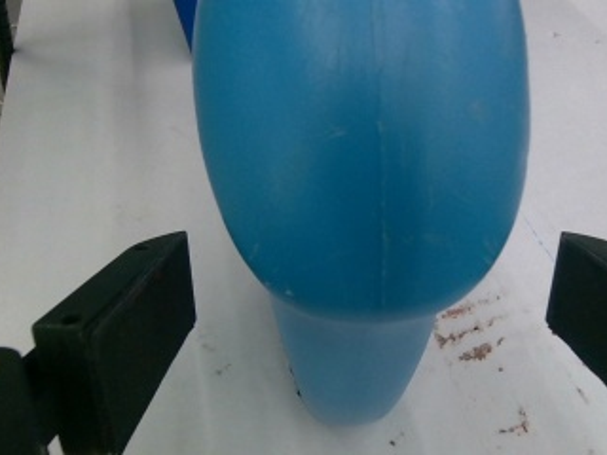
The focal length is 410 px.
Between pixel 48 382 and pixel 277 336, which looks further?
pixel 277 336

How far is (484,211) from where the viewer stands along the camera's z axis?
0.168 feet

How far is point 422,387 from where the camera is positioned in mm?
182

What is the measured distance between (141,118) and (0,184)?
9.1cm

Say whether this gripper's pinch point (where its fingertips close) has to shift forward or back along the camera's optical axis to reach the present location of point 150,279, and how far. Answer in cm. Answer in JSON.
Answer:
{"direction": "back", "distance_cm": 3.4}

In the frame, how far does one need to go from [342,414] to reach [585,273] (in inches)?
3.55

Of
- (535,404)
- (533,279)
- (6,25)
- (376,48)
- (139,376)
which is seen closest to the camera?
(376,48)

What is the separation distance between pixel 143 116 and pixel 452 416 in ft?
0.85

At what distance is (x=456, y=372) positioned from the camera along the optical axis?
7.24 inches

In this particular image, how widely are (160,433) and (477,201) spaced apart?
0.18m

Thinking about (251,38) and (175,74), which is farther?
(175,74)

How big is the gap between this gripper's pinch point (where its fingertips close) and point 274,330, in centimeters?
10.5

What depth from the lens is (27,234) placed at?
0.24 meters

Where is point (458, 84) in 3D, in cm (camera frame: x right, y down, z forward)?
(1.8, -1.7, 4.8)

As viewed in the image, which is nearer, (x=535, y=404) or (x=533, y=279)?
(x=535, y=404)

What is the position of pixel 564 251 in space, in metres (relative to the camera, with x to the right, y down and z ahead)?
(0.058, 0.005, 0.087)

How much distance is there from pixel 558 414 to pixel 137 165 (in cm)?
26.1

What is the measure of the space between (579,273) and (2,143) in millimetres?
327

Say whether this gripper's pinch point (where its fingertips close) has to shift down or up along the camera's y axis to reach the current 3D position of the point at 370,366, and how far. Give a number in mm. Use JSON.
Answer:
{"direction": "down", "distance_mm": 26}

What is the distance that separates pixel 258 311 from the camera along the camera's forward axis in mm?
207

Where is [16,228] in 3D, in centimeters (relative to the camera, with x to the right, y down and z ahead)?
(-16.2, 0.0, 24.4)

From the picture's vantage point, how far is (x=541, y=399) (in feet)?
0.57

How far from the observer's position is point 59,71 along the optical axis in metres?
0.32

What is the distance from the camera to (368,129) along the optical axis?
1.87 inches

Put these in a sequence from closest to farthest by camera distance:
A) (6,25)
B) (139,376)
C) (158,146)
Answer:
(139,376) < (158,146) < (6,25)

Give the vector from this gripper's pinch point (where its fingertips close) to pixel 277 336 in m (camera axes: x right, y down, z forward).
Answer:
(-0.029, 0.046, 0.088)

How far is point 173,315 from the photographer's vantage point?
88mm
